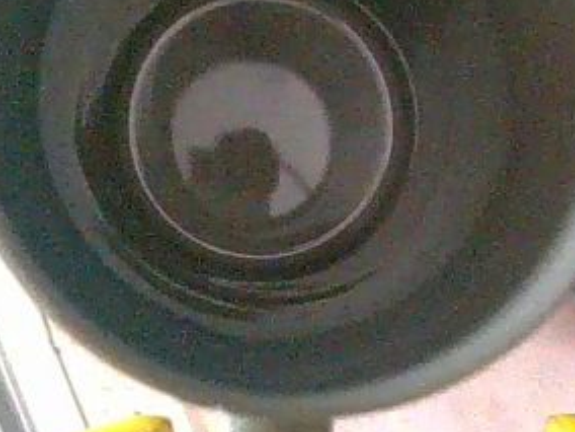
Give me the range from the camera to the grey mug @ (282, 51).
Approx. 0.193m.

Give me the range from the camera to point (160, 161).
Approx. 0.193m.

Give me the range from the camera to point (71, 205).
Approx. 0.118m.

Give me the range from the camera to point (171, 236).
Approx. 0.193m.

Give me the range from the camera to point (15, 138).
Approx. 0.099m.

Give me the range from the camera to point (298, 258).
Approx. 0.191m.

